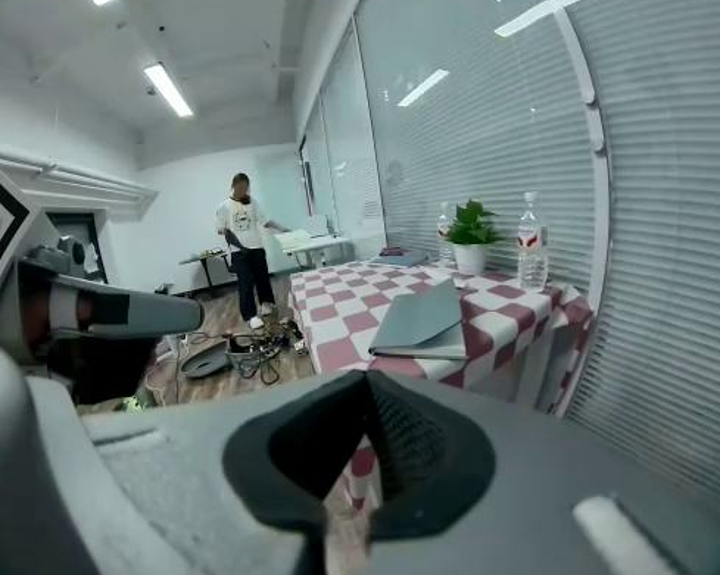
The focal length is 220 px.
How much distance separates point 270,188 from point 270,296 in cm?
221.6

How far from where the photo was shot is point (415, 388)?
9.0cm

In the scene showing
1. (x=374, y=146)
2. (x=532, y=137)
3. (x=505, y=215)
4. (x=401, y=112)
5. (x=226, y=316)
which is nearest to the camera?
(x=532, y=137)

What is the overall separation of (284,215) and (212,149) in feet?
5.99

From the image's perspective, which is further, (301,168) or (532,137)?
(301,168)

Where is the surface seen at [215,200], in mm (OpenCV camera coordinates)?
(-2557, -1471, 3353)

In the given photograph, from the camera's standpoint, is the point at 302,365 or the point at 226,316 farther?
the point at 226,316

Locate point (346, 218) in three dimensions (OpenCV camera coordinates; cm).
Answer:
(-12.5, -63.9, 199.2)

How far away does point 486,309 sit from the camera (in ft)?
1.40

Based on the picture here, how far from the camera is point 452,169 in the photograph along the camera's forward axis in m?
0.71

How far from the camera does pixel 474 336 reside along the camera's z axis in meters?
0.35

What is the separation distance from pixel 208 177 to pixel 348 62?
10.904 feet

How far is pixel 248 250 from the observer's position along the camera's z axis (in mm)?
2273

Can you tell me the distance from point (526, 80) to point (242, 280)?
263.0 cm

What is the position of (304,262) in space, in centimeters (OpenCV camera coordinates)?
(-75.4, -32.9, 293.7)

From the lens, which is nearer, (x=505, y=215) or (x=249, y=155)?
(x=505, y=215)

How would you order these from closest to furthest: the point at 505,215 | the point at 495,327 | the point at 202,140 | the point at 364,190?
the point at 495,327, the point at 505,215, the point at 364,190, the point at 202,140

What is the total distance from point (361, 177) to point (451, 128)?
0.89m

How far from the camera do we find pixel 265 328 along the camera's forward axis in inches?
85.06

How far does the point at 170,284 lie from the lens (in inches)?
133.11

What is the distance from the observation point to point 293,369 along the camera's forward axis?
5.063 ft

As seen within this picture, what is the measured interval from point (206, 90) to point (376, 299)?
4.38m

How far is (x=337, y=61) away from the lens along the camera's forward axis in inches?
50.99
